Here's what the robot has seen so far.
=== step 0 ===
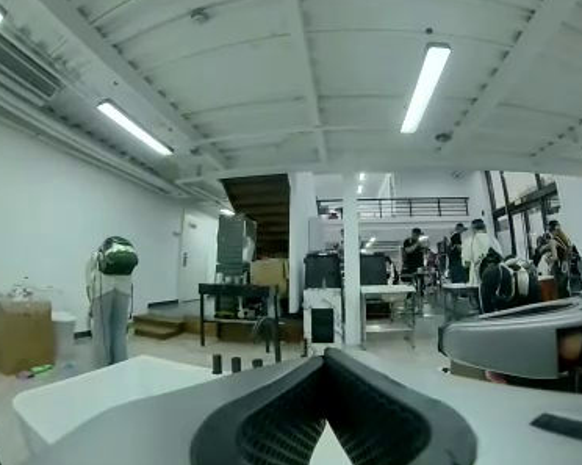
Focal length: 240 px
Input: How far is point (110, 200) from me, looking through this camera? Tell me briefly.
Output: It's 3.50 m away.
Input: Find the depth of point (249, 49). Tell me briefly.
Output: Depth: 1.85 m.
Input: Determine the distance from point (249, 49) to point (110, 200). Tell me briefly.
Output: Close to 3.24 m.
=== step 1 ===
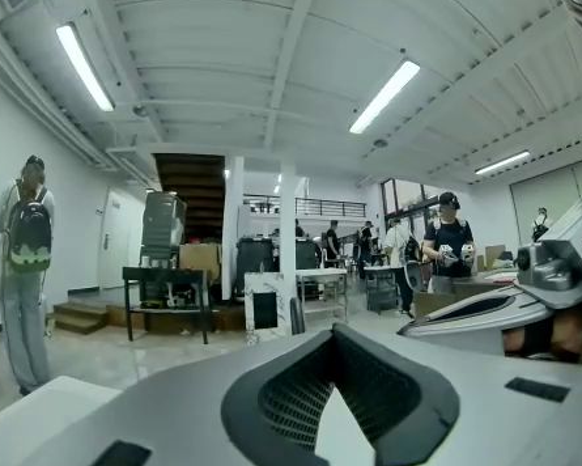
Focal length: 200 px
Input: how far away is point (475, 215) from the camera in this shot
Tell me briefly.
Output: I'd estimate 4.28 m.
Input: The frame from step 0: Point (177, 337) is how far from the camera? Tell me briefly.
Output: Its depth is about 3.50 m.
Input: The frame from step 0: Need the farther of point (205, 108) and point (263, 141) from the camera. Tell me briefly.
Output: point (263, 141)
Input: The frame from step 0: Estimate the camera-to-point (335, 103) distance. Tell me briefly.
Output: Roughly 2.55 m.
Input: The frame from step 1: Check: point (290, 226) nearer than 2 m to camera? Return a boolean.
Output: false
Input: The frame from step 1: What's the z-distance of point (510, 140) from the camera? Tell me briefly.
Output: Estimated at 2.06 m.
